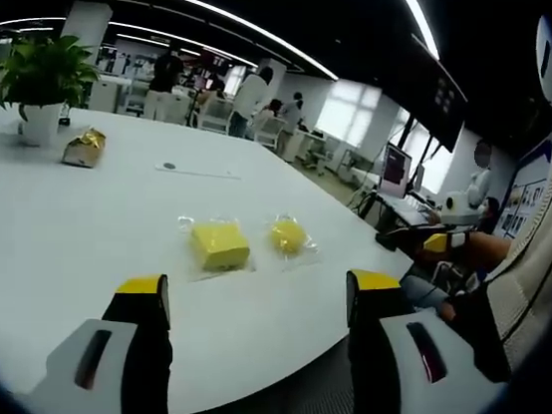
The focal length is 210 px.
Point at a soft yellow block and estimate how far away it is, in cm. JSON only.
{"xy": [221, 247], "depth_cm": 31.9}
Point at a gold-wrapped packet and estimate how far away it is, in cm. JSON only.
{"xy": [85, 150], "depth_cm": 39.0}
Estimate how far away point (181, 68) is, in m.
2.541
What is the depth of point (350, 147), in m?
5.086
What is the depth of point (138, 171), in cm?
50.8
